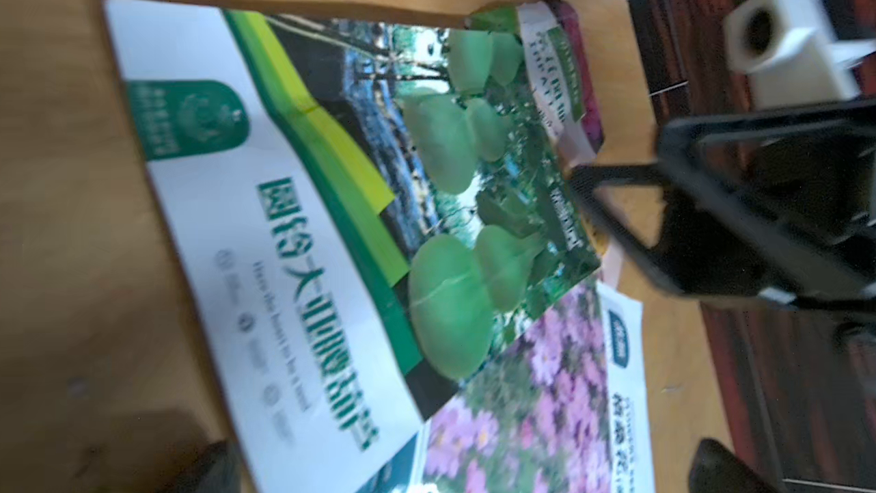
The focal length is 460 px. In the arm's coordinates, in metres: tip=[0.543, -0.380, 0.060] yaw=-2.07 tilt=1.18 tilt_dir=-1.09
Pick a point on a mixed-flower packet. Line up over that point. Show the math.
Mixed-flower packet: at (518, 485)
Going straight down, the gripper lands at: (351, 454)
Offset right in the picture ≈ 0.068 m
Offset up in the picture ≈ -0.012 m
Picture right, in the arm's axes = (cos(yaw), sin(yaw)) = (cos(-2.07), sin(-2.07)) = (-0.479, -0.878)
Picture up, in the arm's axes = (-sin(yaw), cos(yaw)) = (0.878, -0.479)
Move = offset right * picture right + offset up * picture up = 0.068 * (-0.479, -0.878) + (-0.012) * (0.878, -0.479) = (-0.043, -0.054) m
Target = tip + move = (0.543, -0.380) + (-0.043, -0.054) = (0.500, -0.434) m
Length of the move = sqrt((-0.043)^2 + (-0.054)^2) = 0.069 m
Lined up before the move (within 0.02 m)? 0.069 >= 0.02, so no
